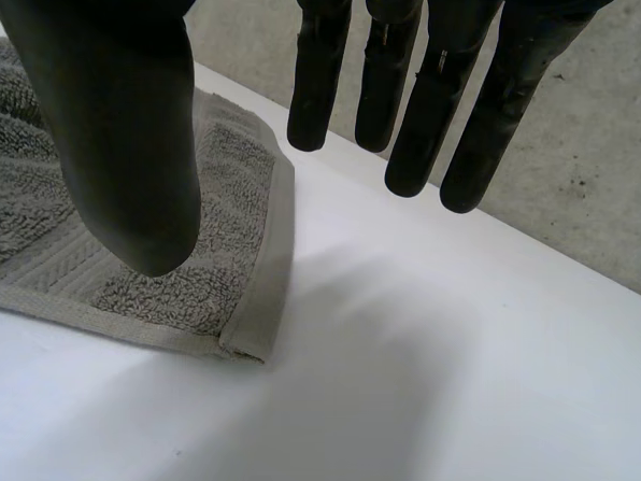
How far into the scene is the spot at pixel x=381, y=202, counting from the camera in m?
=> 0.419 m or so.
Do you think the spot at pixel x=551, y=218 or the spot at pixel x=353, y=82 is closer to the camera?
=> It's the spot at pixel x=551, y=218.
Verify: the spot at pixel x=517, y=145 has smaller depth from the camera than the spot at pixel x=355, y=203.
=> nope
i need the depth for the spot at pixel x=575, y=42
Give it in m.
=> It's about 0.434 m away.
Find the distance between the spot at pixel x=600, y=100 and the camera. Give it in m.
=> Maybe 0.432 m.
